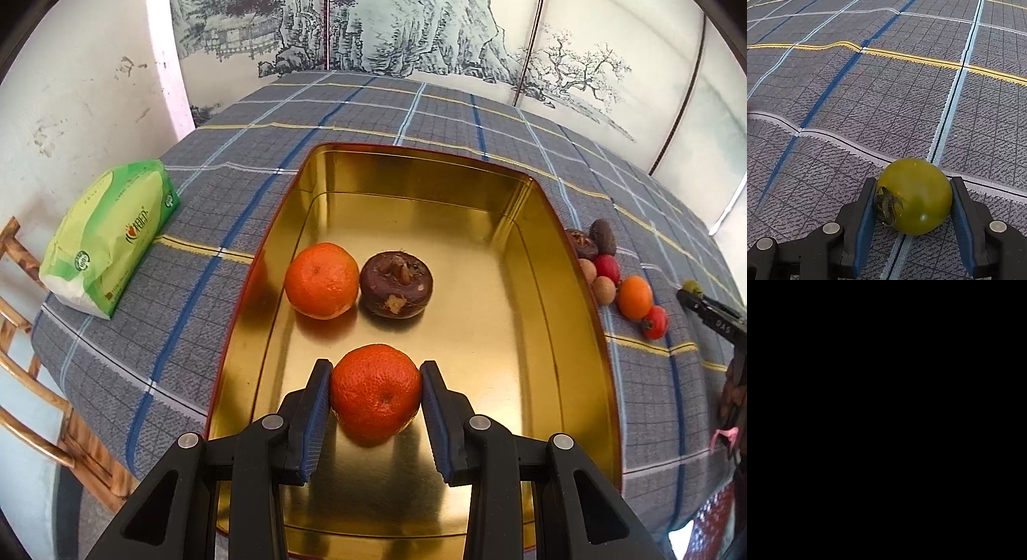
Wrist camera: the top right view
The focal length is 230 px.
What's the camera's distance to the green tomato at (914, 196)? 95 millimeters
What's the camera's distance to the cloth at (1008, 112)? 163 millimeters
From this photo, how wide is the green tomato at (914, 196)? 36 millimeters
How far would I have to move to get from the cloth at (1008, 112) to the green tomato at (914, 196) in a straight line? 107 millimeters
